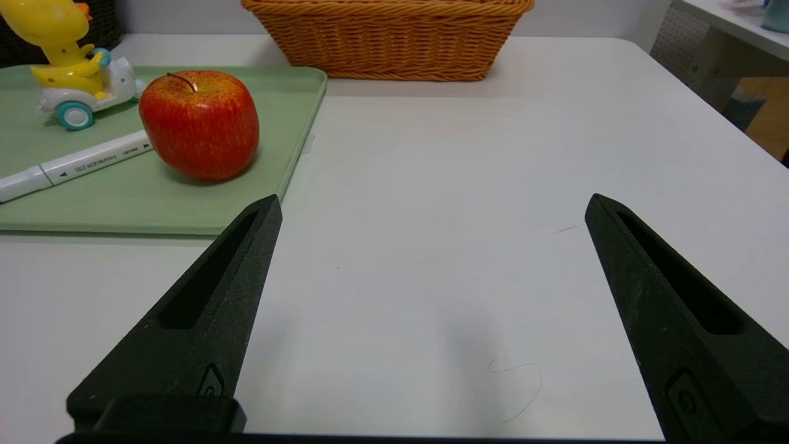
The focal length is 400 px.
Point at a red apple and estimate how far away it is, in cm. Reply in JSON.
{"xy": [198, 115], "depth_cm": 26.2}
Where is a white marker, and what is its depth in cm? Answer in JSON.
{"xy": [47, 174], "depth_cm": 29.6}
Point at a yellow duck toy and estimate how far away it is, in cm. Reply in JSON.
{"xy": [47, 22], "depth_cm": 32.2}
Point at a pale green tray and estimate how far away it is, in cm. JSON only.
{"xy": [130, 199], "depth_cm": 29.3}
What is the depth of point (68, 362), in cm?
20.0
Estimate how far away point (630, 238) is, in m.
0.095
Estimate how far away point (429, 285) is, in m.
0.236
